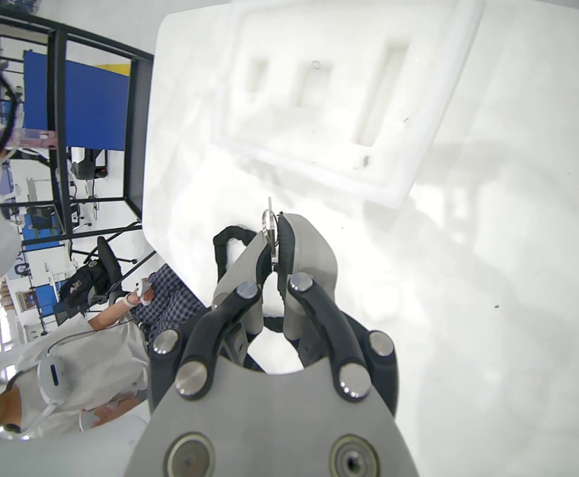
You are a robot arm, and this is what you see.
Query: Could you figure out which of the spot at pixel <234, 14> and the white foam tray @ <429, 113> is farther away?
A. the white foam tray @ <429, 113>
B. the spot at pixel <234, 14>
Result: B.
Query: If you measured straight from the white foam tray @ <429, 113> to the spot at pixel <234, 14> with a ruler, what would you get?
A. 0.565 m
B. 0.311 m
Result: B.
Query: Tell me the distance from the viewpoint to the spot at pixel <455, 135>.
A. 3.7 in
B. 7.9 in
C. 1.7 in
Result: B.
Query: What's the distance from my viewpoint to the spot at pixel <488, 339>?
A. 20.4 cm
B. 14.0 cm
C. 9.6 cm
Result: A.
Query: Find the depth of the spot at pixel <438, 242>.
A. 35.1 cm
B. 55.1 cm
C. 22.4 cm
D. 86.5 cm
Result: C.
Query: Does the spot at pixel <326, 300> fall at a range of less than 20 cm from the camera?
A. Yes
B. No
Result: A.
